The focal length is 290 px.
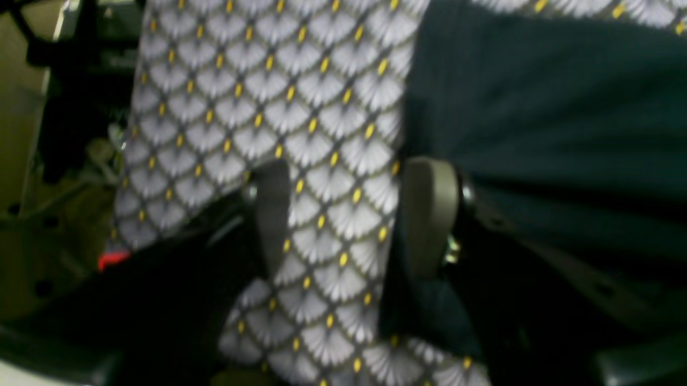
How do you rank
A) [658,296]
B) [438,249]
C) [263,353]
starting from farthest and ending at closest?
[263,353], [658,296], [438,249]

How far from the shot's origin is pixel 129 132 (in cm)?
22.0

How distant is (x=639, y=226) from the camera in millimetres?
139

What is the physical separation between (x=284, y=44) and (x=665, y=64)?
0.682 feet

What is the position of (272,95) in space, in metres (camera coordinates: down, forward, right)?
(-0.067, 0.193, -0.051)

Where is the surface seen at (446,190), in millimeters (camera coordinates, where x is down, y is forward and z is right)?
(-2, 86, 28)

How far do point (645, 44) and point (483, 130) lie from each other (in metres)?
0.09

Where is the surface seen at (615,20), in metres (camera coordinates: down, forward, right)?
(-0.089, 0.145, 0.136)

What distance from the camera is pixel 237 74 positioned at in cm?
20.0

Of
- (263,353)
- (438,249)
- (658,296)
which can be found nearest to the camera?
(438,249)

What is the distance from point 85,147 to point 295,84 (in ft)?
2.91

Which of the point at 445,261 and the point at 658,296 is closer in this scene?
the point at 445,261

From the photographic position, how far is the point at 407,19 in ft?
0.57

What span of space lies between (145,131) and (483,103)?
0.23 metres

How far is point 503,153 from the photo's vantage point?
0.16 m

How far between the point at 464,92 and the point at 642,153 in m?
0.09

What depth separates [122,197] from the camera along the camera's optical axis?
219mm

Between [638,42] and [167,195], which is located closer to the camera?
[638,42]

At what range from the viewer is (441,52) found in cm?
16.8

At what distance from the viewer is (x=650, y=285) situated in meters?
0.14

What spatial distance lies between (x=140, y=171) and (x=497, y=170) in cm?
24.2

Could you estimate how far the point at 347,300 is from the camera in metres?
0.18

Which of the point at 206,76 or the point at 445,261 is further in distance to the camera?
the point at 206,76
